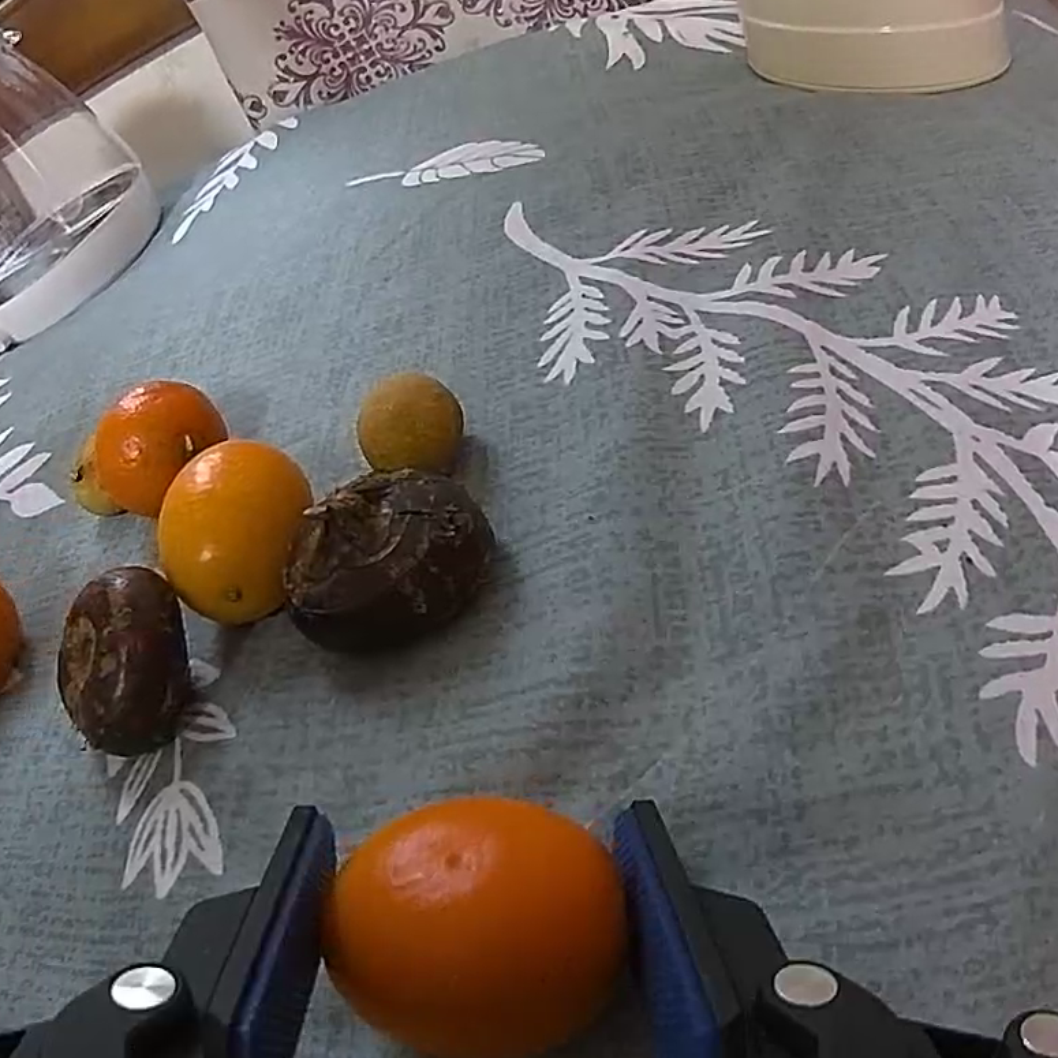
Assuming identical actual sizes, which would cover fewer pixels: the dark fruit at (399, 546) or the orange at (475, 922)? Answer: The dark fruit.
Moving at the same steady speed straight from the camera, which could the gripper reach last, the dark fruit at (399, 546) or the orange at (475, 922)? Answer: The dark fruit.
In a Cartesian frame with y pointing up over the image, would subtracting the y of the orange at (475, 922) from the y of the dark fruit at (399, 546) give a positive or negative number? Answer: Positive.
